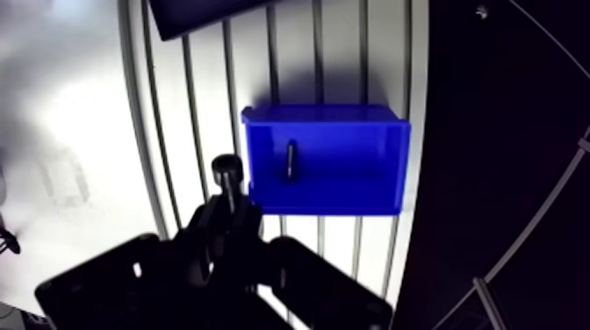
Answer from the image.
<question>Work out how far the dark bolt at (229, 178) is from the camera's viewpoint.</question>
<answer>6.3 in.</answer>
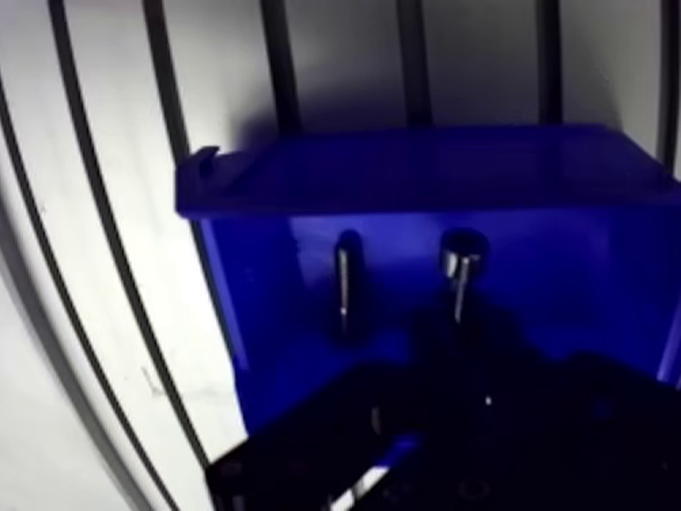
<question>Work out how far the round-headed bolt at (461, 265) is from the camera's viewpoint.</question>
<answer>6.5 in.</answer>
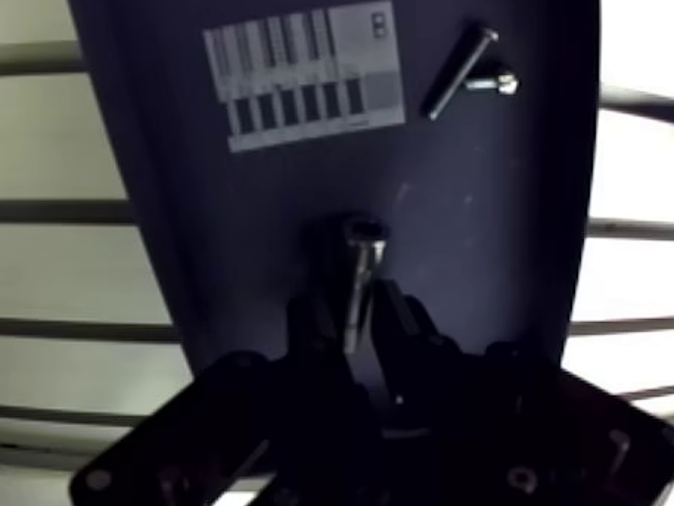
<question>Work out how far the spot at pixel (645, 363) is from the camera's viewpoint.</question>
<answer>10.0 in.</answer>
